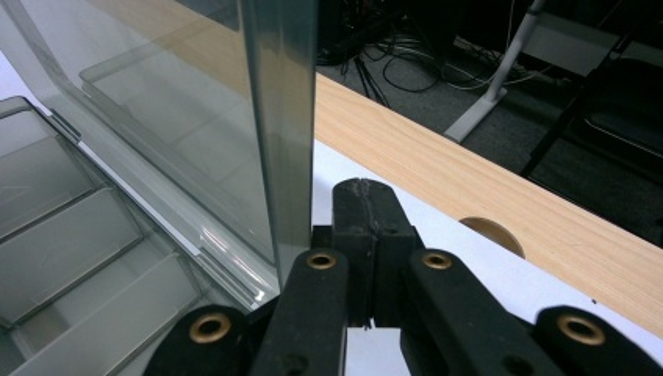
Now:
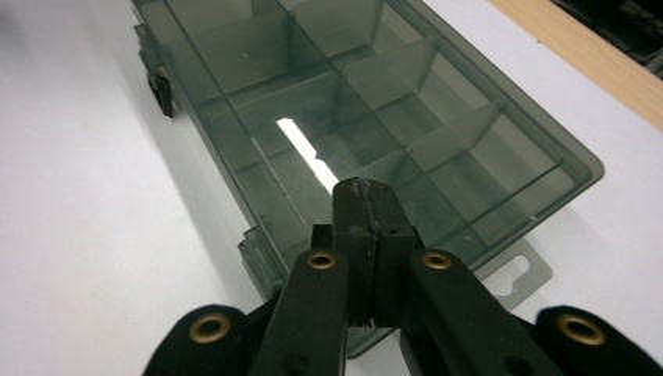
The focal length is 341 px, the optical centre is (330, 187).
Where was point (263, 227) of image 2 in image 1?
moved
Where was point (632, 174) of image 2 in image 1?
hidden
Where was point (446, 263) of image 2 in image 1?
on the gripper
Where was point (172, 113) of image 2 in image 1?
out of view
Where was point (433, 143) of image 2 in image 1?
[80, 345]
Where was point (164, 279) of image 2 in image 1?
out of view
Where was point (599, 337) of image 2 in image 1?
on the gripper
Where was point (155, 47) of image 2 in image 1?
out of view
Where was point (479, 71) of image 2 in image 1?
[155, 222]
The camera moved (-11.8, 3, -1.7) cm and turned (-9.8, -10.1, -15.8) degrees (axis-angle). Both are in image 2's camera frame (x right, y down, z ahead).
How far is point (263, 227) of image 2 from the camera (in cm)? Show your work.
Match in image 1: it moved, so can't triangulate
Depth by eye ≈ 11.3 cm
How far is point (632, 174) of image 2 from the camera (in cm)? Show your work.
Match in image 1: hidden, so can't triangulate
Depth by eye ≈ 19.8 cm
